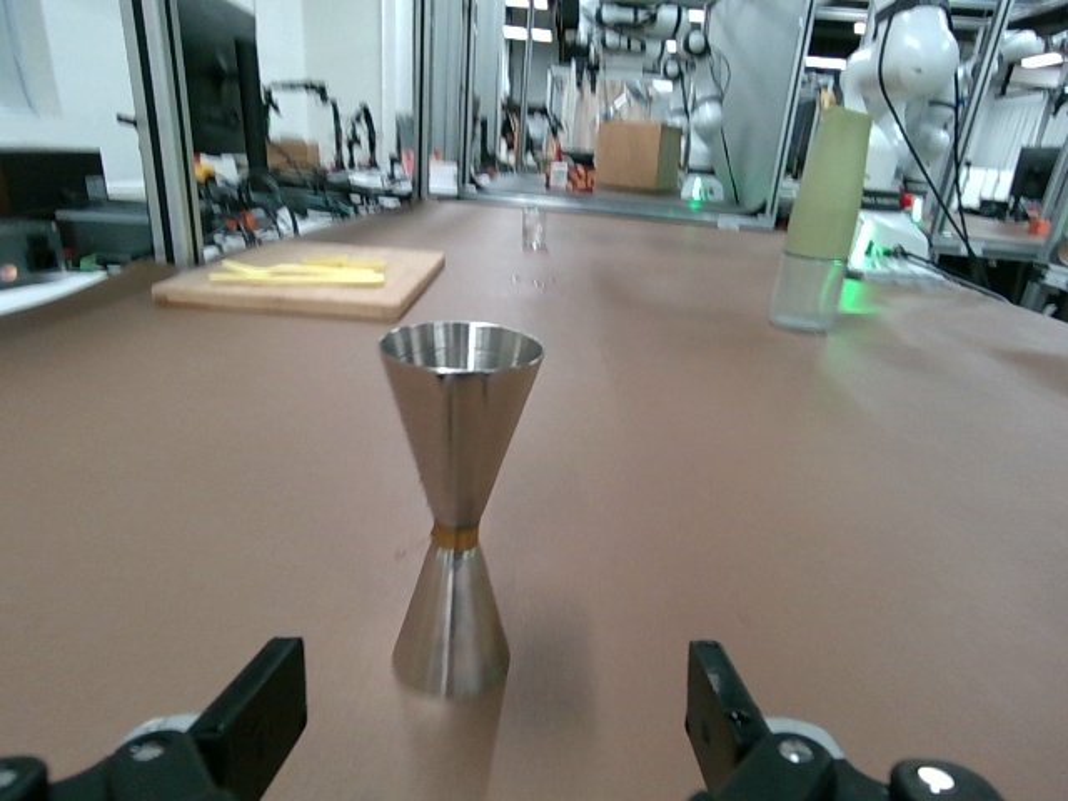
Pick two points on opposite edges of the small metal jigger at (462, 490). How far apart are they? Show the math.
Actual size: about 12.5 cm
Endpoints: (462, 322), (462, 695)
Size in pixels = 695 - 322 = 373 px
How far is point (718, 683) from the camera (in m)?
0.126
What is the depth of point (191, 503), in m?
0.309
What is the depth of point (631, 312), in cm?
74.9
